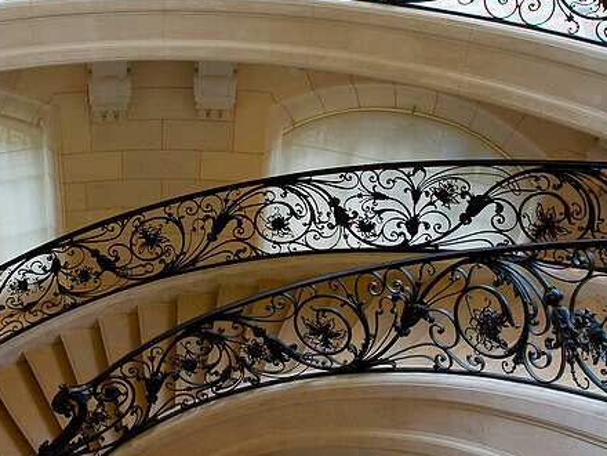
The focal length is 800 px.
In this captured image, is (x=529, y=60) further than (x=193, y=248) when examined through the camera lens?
No

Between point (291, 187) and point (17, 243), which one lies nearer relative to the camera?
point (291, 187)

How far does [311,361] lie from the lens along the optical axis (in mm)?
5448

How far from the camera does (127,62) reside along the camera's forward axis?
27.3ft

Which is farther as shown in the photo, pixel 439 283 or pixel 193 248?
pixel 193 248

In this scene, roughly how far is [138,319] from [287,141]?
2830 mm

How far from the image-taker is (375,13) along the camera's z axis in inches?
262

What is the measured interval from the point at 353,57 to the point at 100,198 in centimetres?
373

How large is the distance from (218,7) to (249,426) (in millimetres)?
3474

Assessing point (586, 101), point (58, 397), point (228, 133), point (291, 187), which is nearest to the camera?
point (58, 397)

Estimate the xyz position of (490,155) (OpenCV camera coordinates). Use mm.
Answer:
(1912, -740, 9053)

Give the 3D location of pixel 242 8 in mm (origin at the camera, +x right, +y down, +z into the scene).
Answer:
(-543, -1801, 6822)

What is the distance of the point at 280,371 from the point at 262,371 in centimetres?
22

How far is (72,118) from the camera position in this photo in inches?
342

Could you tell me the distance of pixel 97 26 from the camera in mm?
6757

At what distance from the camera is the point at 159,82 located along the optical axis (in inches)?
342

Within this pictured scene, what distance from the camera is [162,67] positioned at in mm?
8552

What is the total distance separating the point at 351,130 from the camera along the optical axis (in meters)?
9.34

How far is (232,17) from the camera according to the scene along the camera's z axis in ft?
22.6

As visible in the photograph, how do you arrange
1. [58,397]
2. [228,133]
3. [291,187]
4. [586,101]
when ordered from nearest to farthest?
[58,397] < [586,101] < [291,187] < [228,133]

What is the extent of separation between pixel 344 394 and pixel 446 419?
0.74m

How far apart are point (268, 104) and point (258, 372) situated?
3987mm

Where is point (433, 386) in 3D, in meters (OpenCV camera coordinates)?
(0.88, 1.11, 5.77)
